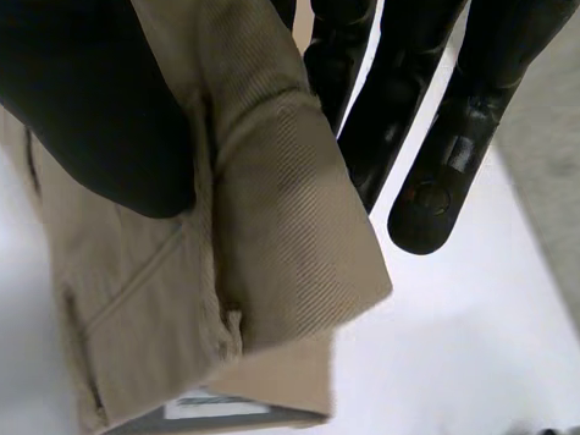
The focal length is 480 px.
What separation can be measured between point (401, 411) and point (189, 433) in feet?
0.68

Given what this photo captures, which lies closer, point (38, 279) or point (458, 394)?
point (38, 279)

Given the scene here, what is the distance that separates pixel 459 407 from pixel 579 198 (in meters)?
0.37

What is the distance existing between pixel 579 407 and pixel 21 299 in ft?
2.33

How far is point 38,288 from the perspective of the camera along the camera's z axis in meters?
0.26

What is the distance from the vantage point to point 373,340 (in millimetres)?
417

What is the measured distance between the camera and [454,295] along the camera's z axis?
53.6cm

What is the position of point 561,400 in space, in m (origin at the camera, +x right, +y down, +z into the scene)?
(0.353, 0.238, 0.623)

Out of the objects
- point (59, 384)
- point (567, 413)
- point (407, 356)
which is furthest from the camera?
point (567, 413)

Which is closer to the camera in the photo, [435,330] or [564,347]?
[435,330]

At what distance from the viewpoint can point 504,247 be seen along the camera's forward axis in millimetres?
681

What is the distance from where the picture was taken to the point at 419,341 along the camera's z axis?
461mm

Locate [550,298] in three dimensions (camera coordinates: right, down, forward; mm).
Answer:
(378, 119, 704)

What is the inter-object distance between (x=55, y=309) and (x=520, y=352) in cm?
54.6

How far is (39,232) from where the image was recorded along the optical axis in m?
0.27

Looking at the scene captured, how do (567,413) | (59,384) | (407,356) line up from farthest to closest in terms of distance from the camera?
(567,413) → (407,356) → (59,384)

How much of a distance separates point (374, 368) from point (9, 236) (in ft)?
0.96

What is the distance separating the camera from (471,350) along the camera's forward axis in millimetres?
517

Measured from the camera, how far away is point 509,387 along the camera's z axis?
21.31 inches

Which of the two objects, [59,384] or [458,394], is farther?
[458,394]

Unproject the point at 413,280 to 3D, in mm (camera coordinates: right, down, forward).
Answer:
(125, 64, 491)

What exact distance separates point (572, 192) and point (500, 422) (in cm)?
34.5

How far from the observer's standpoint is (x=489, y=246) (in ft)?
2.12
